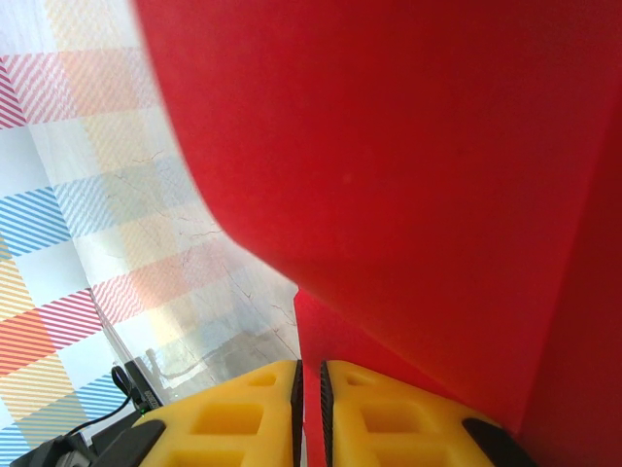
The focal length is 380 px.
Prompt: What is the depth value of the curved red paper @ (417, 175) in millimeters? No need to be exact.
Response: 56 millimetres.

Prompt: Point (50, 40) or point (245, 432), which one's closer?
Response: Point (245, 432).

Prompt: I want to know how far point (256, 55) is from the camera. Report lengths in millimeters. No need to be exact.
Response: 76 millimetres.

